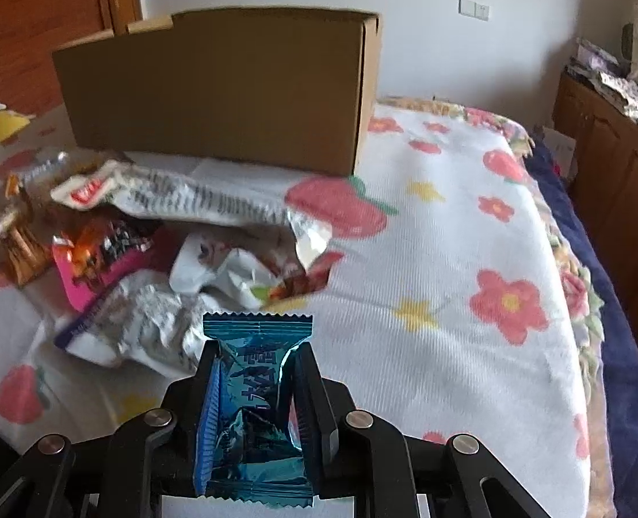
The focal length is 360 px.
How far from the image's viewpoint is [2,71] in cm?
53.5

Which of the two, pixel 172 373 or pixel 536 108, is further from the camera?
pixel 536 108

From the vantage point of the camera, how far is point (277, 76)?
0.751 ft

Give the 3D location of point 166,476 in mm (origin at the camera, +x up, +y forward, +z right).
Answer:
(-44, 57, -29)

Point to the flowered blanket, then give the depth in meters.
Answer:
[466,236], 0.236 meters

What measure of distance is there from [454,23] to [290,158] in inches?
72.53

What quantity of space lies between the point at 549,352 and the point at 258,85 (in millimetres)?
261

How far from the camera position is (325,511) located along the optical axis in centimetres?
10.8

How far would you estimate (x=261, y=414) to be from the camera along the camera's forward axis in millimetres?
92

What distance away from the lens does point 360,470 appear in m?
0.065

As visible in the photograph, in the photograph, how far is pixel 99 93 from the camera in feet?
0.853

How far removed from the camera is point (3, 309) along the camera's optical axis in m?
0.152

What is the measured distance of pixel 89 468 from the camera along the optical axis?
0.053m

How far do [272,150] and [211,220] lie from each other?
0.121 metres

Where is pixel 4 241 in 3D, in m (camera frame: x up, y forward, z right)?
(0.013, 0.174, -0.215)

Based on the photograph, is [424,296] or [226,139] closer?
[424,296]

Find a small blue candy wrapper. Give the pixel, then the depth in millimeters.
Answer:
[254,413], 91 millimeters

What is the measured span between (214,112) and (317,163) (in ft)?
0.305

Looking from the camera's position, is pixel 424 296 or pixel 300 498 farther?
pixel 424 296
